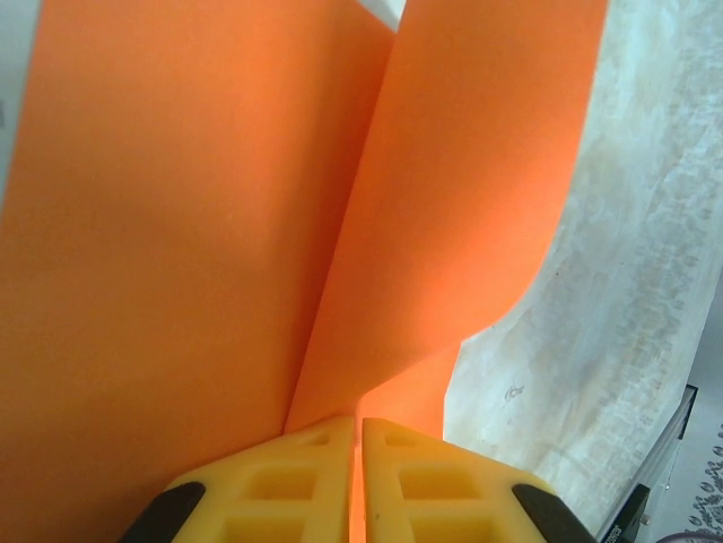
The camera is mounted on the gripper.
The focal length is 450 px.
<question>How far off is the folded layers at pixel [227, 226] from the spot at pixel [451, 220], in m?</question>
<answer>0.04 m.</answer>
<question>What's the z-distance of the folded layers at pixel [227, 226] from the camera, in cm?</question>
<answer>6 cm.</answer>
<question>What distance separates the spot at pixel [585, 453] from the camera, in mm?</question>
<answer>249 mm.</answer>
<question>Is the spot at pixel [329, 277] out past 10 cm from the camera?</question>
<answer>No.</answer>
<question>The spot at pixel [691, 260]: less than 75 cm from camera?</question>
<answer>Yes.</answer>
